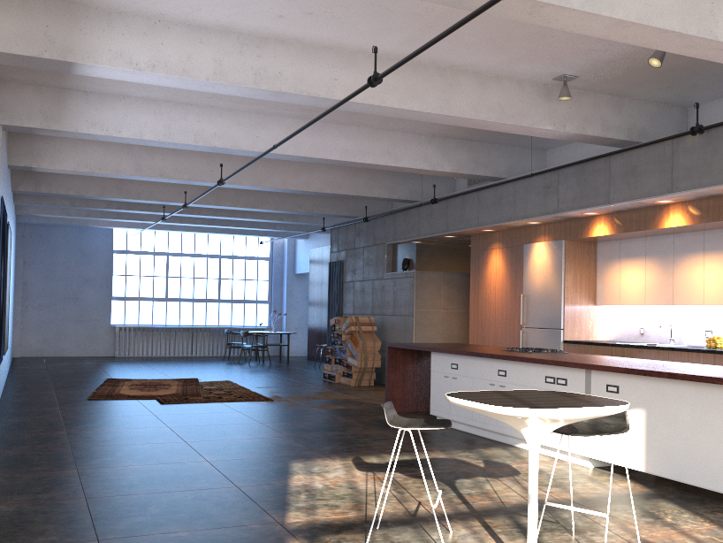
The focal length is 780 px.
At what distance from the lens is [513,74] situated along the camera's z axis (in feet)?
27.7

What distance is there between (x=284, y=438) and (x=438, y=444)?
1672mm

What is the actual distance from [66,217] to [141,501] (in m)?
14.4

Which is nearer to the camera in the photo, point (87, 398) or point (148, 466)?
point (148, 466)

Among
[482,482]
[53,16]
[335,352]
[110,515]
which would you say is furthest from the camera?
[335,352]

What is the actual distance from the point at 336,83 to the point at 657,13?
3213 millimetres

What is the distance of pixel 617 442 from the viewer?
6.63 meters

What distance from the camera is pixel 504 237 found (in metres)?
12.2

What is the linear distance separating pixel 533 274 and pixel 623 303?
1429 millimetres

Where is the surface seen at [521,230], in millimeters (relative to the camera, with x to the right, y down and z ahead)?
(2428, -621, 11792)

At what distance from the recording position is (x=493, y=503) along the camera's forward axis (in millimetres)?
5637

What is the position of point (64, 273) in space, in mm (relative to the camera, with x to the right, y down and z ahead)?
(-8135, 69, 21747)

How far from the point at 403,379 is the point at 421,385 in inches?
11.4

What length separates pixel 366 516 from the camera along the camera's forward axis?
523 cm

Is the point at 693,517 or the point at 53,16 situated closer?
the point at 693,517

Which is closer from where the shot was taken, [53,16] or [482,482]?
[482,482]

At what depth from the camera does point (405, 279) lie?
1434 cm

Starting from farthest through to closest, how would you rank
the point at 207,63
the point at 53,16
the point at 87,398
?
the point at 87,398 > the point at 207,63 > the point at 53,16

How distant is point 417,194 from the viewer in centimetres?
1457

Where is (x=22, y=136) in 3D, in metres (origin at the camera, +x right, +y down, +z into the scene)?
(-5.09, -2.02, 12.03)

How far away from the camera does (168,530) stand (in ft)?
16.0

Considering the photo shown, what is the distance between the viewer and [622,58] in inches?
308

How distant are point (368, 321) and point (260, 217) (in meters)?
4.71
